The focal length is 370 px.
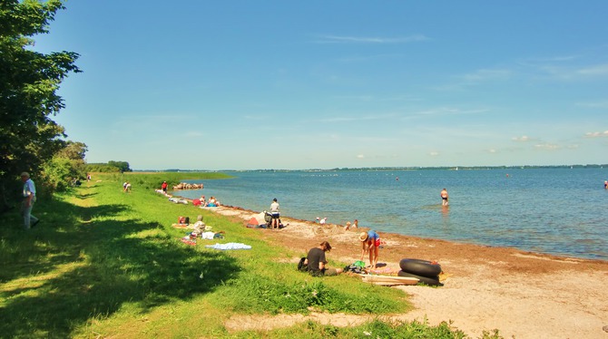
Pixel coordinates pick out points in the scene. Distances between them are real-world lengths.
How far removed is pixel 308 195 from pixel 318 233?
125ft

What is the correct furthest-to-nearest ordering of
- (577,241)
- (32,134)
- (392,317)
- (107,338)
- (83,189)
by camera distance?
(83,189), (577,241), (32,134), (392,317), (107,338)

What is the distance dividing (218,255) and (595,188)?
78232 mm

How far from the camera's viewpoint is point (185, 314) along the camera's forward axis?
6.90 m

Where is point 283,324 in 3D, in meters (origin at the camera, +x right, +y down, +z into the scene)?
(-0.39, 2.92, 7.07)

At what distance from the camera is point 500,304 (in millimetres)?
10086

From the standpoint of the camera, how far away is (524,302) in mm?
10477

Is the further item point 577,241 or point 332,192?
point 332,192

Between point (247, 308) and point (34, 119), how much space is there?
9.48 m

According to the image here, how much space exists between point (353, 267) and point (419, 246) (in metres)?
8.82

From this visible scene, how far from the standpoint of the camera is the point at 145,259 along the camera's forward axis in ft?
34.1

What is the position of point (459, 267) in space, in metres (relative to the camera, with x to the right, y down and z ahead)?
(6.27, 3.97, 15.11)

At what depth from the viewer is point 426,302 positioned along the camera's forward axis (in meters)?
9.77

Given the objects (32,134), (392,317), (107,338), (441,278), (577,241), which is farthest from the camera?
(577,241)

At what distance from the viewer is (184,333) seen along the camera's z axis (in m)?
6.22

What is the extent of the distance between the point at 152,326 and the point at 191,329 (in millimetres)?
666

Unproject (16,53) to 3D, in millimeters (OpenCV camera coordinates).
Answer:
(-9783, -3972, 12766)

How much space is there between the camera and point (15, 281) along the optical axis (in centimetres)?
826

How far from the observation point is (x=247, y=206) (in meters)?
45.4

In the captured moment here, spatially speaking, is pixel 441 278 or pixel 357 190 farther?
pixel 357 190

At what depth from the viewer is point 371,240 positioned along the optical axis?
45.5 feet

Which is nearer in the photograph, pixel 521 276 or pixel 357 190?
pixel 521 276

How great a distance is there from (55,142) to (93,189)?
17168 millimetres
